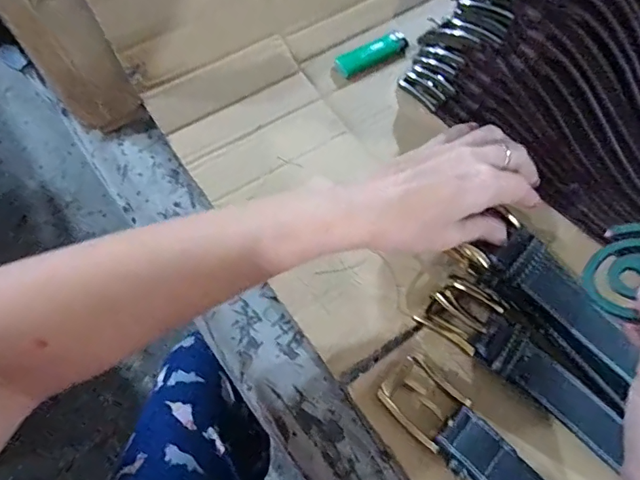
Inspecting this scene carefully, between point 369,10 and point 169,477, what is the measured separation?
1.662ft

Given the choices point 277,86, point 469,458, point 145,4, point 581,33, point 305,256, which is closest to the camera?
point 305,256

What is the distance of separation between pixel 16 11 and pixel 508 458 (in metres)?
0.511

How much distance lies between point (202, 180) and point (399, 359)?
0.228m

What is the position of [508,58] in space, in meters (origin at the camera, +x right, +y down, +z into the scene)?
(0.153, -0.146, 0.375)

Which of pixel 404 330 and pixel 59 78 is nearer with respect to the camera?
pixel 404 330

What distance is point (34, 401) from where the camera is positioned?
24.6 centimetres

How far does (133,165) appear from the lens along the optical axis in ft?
1.381

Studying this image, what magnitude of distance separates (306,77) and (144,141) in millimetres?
168

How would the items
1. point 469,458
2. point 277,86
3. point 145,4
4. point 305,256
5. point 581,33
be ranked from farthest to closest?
point 277,86, point 145,4, point 581,33, point 469,458, point 305,256

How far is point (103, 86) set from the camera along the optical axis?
1.364 feet

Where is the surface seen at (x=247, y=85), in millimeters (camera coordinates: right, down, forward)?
(-70, -148, 452)

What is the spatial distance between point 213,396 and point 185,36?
370mm

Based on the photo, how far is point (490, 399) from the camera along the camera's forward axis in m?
0.344

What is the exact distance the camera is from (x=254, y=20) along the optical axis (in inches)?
17.83

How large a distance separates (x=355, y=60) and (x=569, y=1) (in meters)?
0.206

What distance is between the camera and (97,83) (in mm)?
414

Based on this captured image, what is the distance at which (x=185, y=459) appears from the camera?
0.448 metres

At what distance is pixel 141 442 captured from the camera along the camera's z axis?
1.544ft

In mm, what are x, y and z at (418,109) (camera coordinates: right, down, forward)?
(97, -128, 460)

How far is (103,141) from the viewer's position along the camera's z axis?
43.6 centimetres

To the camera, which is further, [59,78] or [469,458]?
[59,78]

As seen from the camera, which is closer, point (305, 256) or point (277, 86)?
point (305, 256)
